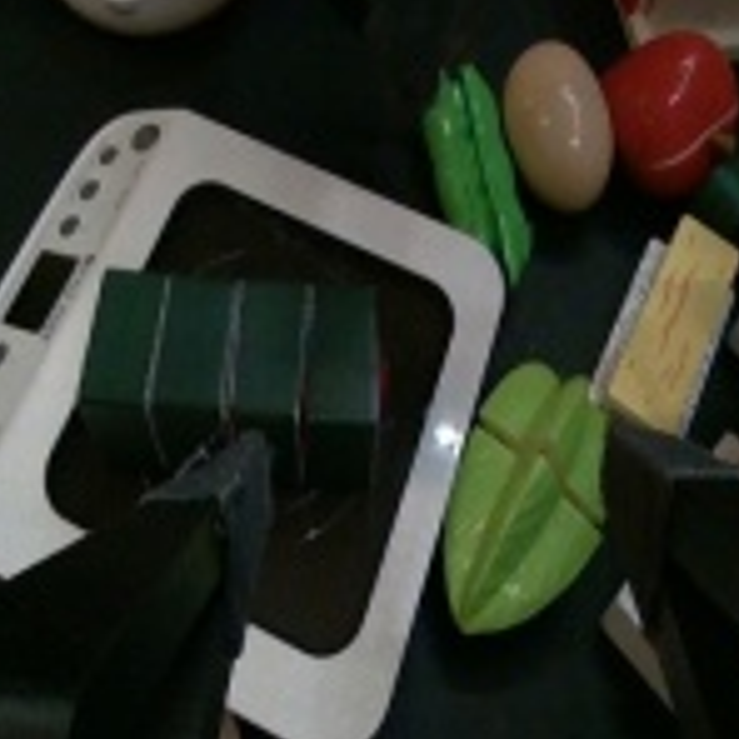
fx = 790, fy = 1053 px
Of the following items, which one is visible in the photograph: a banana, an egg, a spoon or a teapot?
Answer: Egg
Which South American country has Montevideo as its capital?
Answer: Montevideo is the capital of Uruguay.
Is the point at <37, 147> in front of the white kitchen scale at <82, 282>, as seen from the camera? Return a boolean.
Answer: False
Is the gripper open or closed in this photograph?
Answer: The gripper is open, with its two jaws held apart.
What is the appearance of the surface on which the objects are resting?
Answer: The objects are resting on a dark, nearly black surface.
